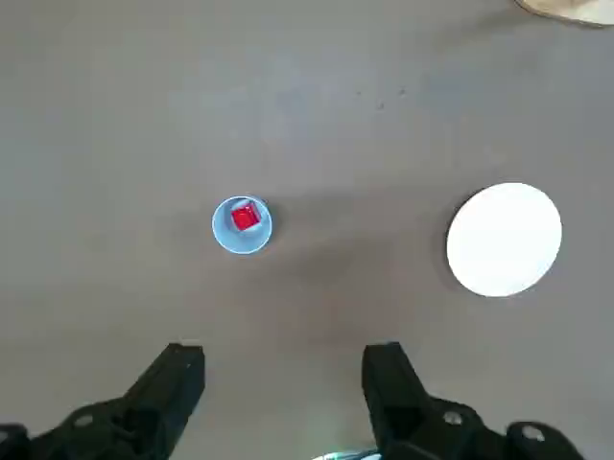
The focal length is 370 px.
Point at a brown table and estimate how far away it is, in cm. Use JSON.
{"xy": [115, 115], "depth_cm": 51.5}
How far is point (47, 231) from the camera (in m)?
0.55
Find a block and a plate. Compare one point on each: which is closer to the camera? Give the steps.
Block: at (246, 217), depth ≈ 51.0 cm
Plate: at (504, 239), depth ≈ 58.1 cm
Compare the depths: 51.0 < 58.1
Closer: block
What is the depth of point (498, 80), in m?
0.53
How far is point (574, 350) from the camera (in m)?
0.65
